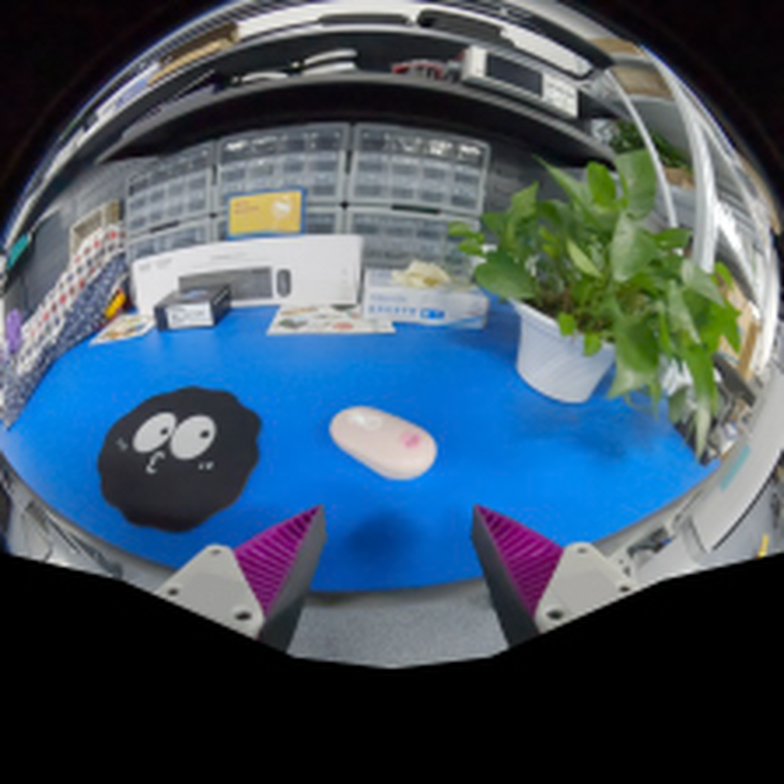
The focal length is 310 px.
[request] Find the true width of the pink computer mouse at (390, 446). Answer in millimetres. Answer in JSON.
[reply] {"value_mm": 47}
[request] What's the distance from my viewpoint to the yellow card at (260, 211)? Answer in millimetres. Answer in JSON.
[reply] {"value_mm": 455}
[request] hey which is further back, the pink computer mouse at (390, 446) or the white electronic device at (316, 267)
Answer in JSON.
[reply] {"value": "white electronic device"}
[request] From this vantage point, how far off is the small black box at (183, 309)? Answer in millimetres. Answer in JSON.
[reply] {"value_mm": 450}
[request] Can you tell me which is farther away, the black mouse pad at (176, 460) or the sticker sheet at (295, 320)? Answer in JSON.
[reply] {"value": "sticker sheet"}
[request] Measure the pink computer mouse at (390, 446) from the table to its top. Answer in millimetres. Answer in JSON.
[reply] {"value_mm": 31}
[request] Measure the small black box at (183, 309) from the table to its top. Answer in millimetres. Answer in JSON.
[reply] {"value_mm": 54}
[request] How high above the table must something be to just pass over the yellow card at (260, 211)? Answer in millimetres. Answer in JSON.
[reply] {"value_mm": 221}
